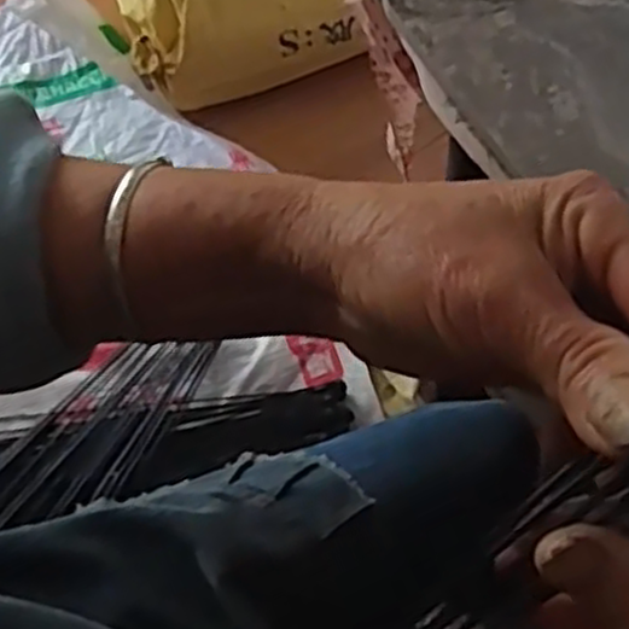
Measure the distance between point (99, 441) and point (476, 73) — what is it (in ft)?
2.828

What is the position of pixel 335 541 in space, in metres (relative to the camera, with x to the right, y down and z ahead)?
(0.014, 0.134, 0.538)

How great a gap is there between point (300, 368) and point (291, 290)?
94.8cm

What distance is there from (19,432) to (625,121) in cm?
97.6

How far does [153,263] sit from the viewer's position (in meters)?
0.275

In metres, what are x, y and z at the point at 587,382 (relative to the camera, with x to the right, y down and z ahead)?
(0.065, 0.016, 0.204)

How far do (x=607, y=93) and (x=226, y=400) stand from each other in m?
0.856

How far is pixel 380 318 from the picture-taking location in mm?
242

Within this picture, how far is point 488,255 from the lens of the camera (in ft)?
0.735

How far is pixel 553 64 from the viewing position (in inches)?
16.61

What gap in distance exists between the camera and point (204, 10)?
126.2cm

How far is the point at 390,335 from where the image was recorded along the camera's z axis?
0.244 meters

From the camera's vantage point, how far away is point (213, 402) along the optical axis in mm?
1199

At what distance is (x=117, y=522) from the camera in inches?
20.46

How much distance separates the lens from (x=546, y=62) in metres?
0.423

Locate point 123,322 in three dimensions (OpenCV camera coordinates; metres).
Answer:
(-0.060, 0.002, 0.301)

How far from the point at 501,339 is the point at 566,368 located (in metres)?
0.018

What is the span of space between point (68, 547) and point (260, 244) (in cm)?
30.9
